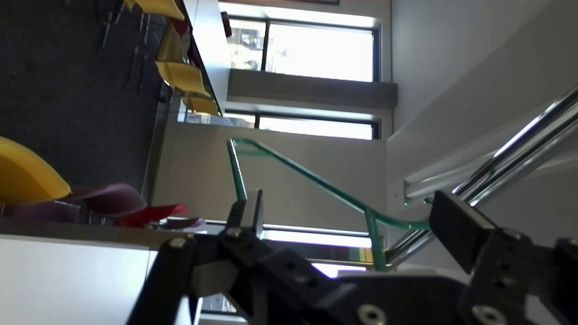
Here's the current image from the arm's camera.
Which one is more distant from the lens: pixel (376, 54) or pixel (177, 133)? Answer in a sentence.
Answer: Pixel (376, 54) is further away.
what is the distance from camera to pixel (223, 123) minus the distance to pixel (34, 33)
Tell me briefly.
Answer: Looks like 2.51 m.
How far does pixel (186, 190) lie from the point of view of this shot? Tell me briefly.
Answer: 3.86 m, roughly.
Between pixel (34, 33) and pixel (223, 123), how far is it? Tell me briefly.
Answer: About 2.58 m, straight-line.
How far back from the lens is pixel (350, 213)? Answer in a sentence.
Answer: It's 3.82 m away.
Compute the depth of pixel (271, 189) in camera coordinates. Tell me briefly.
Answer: 3.89 m or so.
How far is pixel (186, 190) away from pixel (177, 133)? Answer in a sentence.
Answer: The distance is about 0.77 m.
